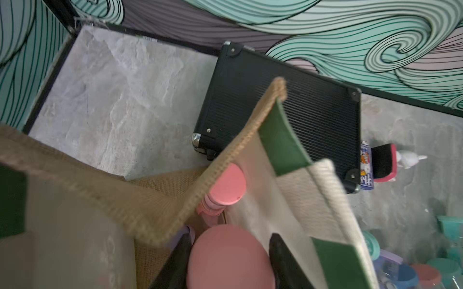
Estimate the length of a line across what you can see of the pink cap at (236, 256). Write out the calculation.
True size ≈ 3.8 cm
Edge pixels: (189, 256), (268, 256)
Size in the image = 268 - 189 = 79 px
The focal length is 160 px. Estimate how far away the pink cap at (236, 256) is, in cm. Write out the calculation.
Depth = focal length * true size / size in the image = 160 * 3.8 / 79 = 7.7 cm
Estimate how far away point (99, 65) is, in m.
0.326
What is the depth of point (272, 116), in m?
0.094
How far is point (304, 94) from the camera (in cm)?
30.9
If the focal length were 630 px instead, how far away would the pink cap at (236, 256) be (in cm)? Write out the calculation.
Depth = focal length * true size / size in the image = 630 * 3.8 / 79 = 30.3 cm
